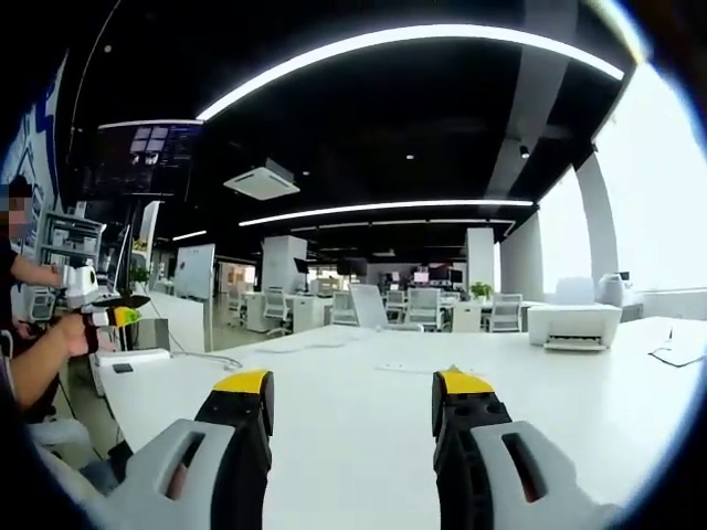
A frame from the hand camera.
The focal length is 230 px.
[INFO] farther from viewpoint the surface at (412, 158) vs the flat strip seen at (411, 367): surface at (412, 158)
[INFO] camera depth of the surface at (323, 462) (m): 0.21
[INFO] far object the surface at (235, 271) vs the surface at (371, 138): surface at (235, 271)
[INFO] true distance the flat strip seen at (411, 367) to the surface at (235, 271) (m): 5.02
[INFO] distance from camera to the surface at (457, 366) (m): 0.57
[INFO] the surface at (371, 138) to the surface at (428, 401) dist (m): 2.96
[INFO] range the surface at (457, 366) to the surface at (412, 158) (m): 3.07
